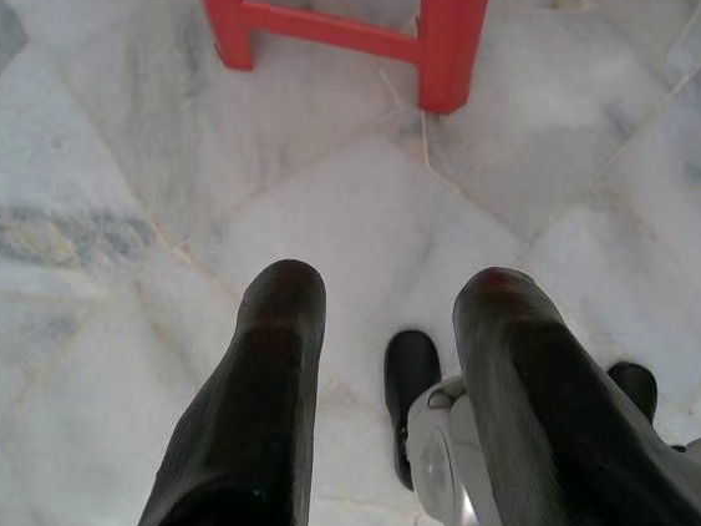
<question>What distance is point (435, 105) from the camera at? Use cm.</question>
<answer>65.0 cm.</answer>
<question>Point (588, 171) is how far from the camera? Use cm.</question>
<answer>66.1 cm.</answer>
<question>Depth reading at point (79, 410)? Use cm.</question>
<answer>66.5 cm.</answer>
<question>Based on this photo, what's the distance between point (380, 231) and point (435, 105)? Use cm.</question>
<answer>17.4 cm.</answer>
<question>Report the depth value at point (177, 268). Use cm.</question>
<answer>67.3 cm.</answer>
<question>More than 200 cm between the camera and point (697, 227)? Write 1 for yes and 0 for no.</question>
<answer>0</answer>
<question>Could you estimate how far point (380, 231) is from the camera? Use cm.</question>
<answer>66.3 cm.</answer>
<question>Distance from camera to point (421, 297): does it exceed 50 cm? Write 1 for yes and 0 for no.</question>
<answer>1</answer>
